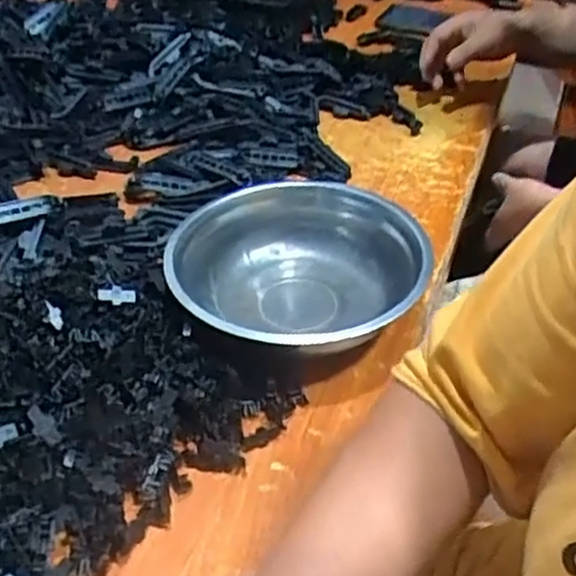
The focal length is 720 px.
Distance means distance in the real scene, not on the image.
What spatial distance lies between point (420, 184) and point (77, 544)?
1.642 ft

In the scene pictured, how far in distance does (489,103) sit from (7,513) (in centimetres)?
74.9

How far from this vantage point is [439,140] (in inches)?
33.02

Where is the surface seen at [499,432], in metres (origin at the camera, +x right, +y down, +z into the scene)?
(0.100, 0.068, 0.341)

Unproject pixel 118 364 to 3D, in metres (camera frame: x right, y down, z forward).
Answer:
(-0.115, 0.052, 0.496)

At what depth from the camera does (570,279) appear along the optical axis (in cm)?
29.6

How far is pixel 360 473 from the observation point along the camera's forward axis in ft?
1.17

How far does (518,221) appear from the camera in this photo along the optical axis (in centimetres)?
82.2

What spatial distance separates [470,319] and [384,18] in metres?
0.93

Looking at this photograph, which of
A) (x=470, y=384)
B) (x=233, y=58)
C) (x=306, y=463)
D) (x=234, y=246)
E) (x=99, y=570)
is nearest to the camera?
(x=470, y=384)

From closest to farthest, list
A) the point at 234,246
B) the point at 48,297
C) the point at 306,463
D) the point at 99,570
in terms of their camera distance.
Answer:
the point at 99,570 < the point at 306,463 < the point at 48,297 < the point at 234,246

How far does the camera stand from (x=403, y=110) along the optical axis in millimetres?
897

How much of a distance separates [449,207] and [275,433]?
1.093ft

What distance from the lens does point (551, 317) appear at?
11.90 inches

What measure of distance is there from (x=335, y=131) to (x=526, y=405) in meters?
0.58

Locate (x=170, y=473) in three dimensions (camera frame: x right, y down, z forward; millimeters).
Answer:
(-76, 120, 472)

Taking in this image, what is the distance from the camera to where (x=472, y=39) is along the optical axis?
2.852ft

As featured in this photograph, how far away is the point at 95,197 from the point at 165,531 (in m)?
0.38

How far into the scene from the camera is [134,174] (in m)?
0.75

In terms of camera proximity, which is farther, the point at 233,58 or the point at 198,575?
the point at 233,58

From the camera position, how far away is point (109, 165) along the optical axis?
0.78 meters

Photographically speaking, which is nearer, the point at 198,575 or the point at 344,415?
the point at 198,575

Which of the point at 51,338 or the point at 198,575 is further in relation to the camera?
the point at 51,338
